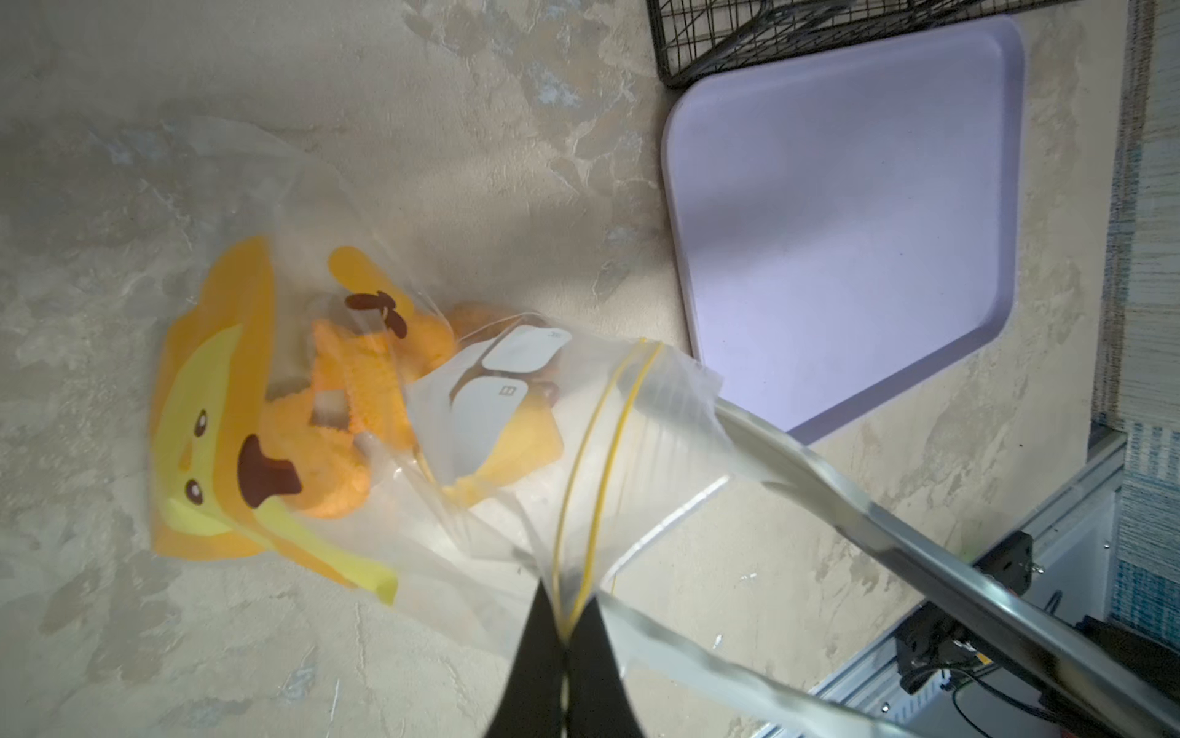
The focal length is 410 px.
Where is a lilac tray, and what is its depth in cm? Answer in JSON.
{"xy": [842, 162], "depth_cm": 26.2}
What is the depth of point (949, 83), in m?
0.282
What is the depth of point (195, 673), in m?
0.183
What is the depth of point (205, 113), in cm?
15.2
